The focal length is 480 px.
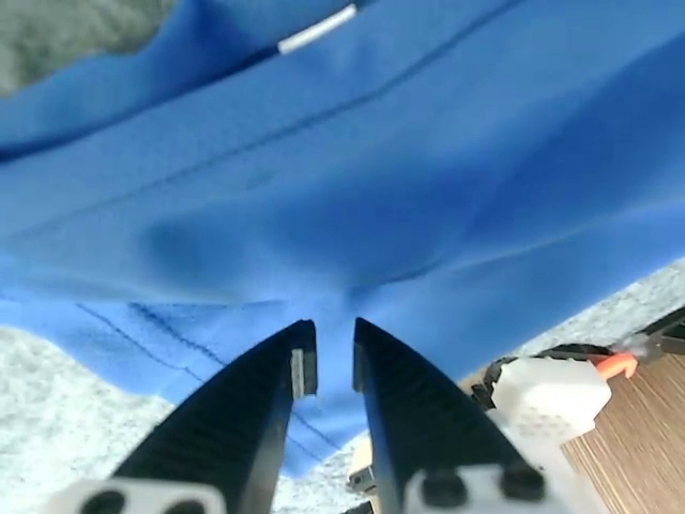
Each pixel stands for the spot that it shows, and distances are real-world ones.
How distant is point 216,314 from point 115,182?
5.4 centimetres

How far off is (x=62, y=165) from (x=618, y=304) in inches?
8.06

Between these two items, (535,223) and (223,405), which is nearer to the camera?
(223,405)

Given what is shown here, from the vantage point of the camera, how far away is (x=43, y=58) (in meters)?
0.077

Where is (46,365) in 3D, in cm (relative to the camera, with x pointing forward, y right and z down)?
(13.1, -7.9, 2.9)

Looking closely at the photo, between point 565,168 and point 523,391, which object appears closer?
point 565,168

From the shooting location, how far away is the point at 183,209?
10.6cm

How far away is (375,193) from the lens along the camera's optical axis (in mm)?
120

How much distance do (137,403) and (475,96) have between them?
0.442 feet

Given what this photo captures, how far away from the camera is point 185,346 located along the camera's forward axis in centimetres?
14.2

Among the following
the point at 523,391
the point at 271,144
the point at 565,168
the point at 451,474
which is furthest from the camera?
the point at 523,391

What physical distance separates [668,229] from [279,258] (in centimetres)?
13.0

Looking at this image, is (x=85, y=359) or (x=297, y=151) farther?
(x=85, y=359)

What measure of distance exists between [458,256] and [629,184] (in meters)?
0.050

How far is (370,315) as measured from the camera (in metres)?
0.155

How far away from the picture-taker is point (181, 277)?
0.119 meters

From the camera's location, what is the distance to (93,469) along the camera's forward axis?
0.178 m

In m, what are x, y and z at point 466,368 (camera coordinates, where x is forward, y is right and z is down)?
(0.185, 0.048, 0.042)

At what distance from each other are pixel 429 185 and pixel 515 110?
1.03 inches

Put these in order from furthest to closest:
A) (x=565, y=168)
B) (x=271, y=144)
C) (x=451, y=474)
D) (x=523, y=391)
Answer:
(x=523, y=391), (x=565, y=168), (x=271, y=144), (x=451, y=474)

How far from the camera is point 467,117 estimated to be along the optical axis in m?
0.111

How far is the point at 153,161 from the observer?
0.315ft

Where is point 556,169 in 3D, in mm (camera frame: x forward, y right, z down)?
(129, 58, -24)
